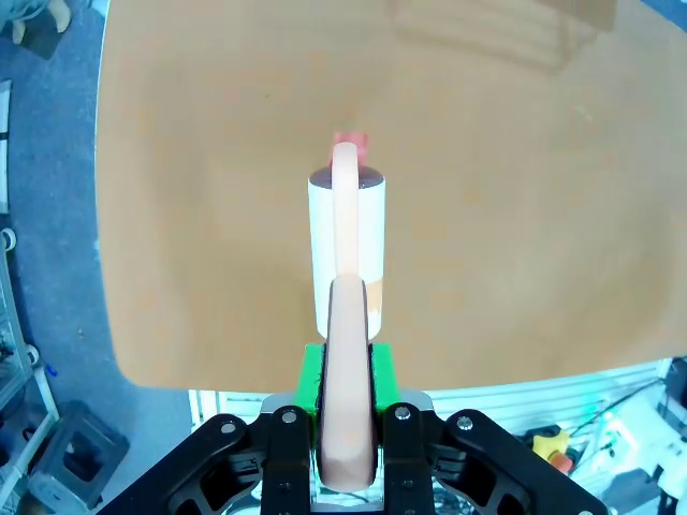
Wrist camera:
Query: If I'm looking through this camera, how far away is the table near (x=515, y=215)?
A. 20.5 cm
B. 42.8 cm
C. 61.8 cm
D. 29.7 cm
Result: B. 42.8 cm
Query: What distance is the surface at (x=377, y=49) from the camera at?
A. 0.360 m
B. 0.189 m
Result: A. 0.360 m
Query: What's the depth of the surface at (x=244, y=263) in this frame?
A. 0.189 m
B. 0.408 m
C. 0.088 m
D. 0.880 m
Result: B. 0.408 m
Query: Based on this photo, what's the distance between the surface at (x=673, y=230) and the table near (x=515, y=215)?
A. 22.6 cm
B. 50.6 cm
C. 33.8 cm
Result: C. 33.8 cm
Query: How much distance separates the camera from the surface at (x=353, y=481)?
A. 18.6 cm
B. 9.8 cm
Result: B. 9.8 cm
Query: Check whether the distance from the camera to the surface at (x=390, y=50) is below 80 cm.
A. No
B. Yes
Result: B. Yes
